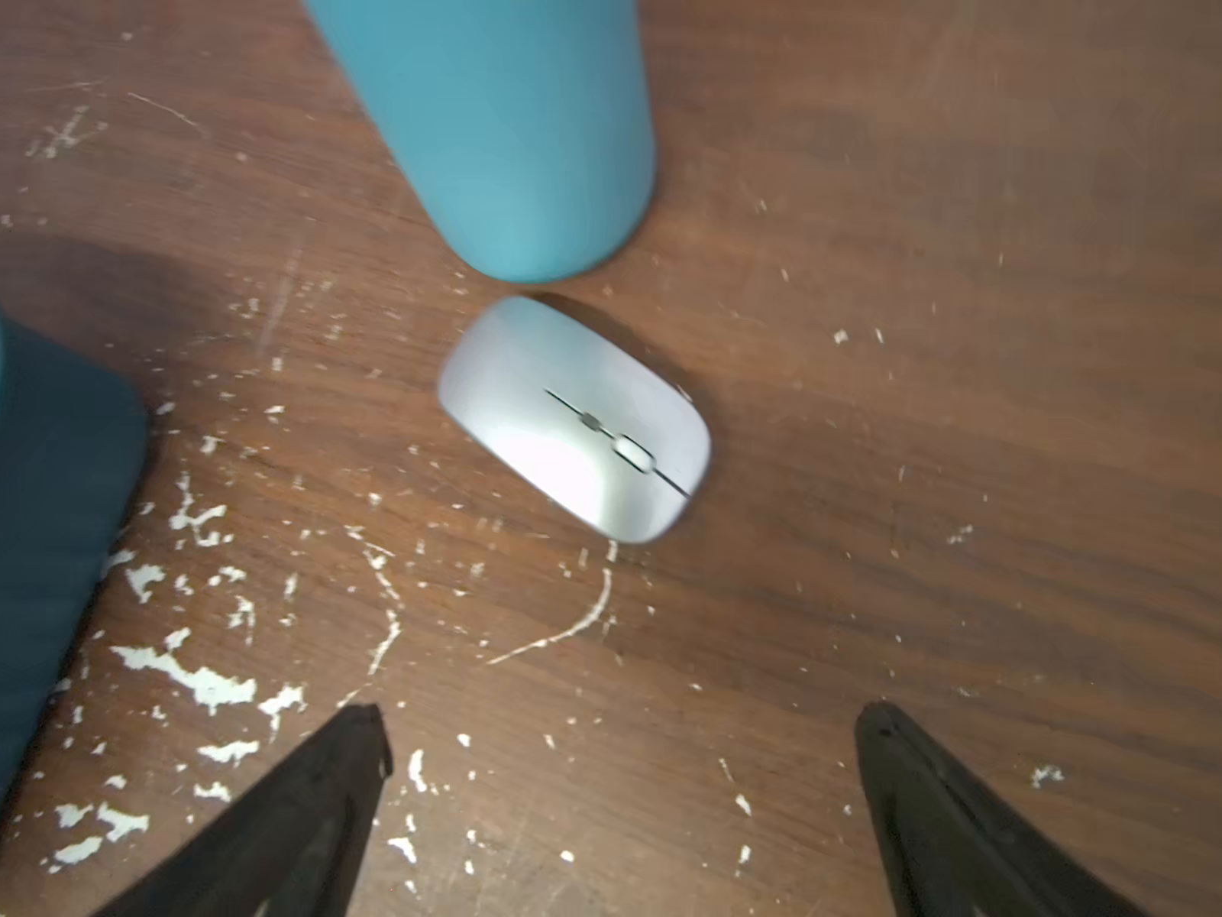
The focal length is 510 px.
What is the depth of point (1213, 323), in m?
0.189
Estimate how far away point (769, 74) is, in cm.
24.0
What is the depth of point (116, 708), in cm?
20.0
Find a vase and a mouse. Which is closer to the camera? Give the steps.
Vase: pixel (509, 119), depth ~ 15.2 cm
Mouse: pixel (572, 417), depth ~ 18.5 cm
Comparison: 15.2 < 18.5
Answer: vase
